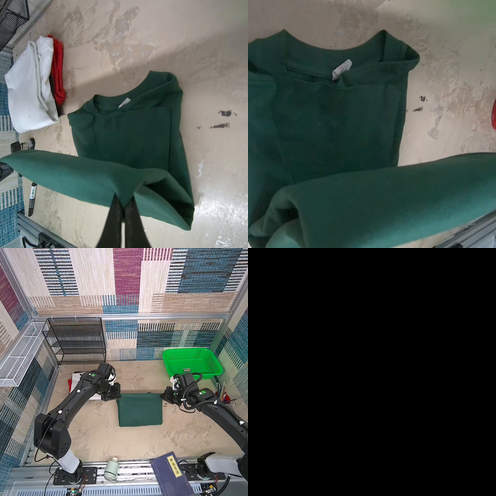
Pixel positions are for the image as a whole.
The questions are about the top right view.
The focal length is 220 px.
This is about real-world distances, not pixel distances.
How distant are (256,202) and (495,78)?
527 millimetres

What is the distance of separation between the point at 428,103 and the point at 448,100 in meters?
0.056

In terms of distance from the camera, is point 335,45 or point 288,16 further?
point 335,45

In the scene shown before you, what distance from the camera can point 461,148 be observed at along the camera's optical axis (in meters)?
0.502

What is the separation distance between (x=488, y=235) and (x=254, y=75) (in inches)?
28.98

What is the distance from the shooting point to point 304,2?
0.769 ft

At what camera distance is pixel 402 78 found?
33.7cm

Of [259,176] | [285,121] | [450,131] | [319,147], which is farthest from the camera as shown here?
[450,131]

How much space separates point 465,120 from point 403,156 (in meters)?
0.181

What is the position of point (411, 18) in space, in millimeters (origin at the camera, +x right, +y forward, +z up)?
(51, 345, 141)

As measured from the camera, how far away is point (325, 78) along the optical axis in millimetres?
261

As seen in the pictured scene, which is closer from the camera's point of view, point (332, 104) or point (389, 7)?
point (332, 104)

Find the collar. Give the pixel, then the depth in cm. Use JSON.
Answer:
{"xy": [334, 60], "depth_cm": 26.8}

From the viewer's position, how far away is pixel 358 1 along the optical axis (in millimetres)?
281

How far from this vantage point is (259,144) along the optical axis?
0.209m

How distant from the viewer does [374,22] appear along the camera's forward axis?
0.301m

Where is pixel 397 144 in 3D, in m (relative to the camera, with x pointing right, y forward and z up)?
(0.035, 0.353, -0.030)

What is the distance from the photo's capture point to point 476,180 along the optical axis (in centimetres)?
16.2
